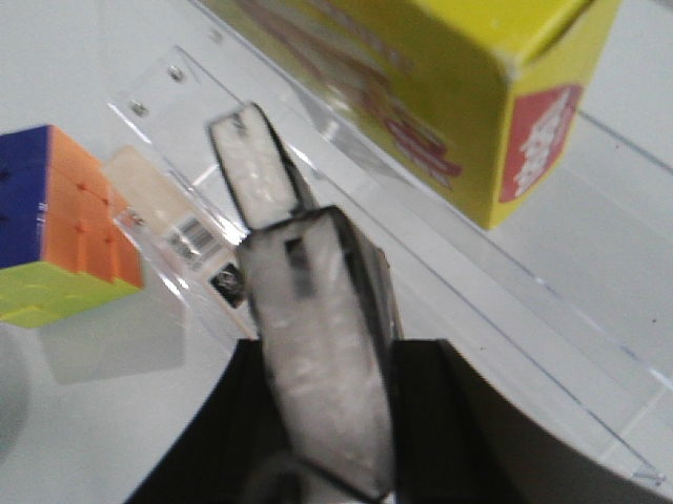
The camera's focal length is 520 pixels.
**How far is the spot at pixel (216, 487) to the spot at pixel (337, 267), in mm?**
roughly 39 millimeters

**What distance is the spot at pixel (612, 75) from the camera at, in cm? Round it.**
roughly 36 centimeters

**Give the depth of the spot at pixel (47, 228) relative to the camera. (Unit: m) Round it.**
roughly 0.29 meters

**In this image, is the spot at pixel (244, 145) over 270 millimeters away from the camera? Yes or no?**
no

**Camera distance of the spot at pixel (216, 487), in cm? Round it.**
roughly 8 centimeters

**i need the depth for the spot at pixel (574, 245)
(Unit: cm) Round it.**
roughly 32 centimeters

